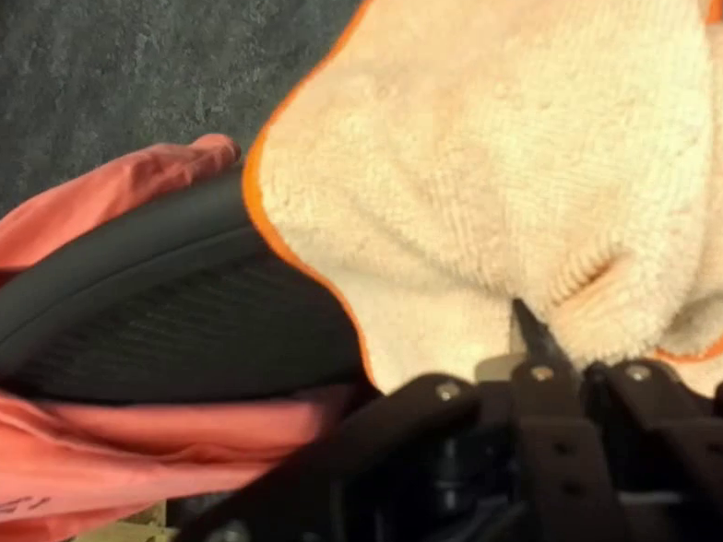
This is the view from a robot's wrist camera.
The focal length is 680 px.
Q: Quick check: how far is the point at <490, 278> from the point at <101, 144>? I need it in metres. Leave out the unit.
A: 1.539
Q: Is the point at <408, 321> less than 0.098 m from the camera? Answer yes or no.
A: no
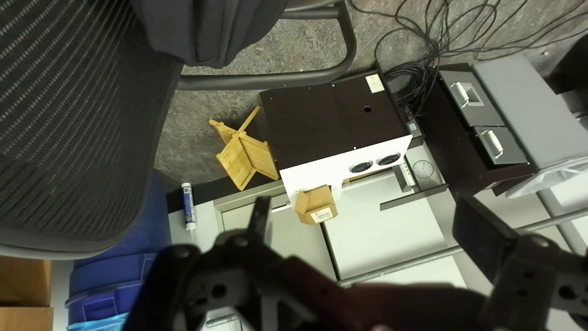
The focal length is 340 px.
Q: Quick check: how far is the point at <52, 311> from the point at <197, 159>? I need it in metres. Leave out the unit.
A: 1.070
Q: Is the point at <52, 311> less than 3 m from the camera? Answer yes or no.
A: yes
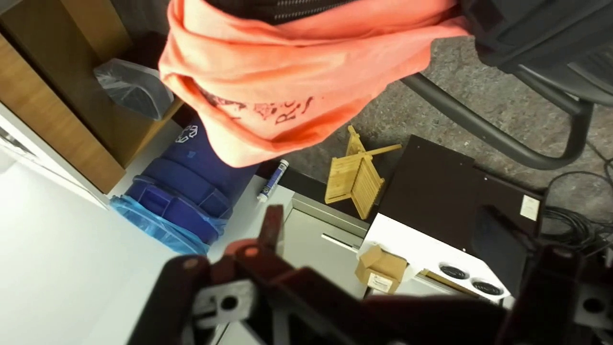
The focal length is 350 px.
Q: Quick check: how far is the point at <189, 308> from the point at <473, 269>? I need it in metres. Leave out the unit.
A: 1.522
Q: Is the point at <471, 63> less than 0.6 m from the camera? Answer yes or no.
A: no
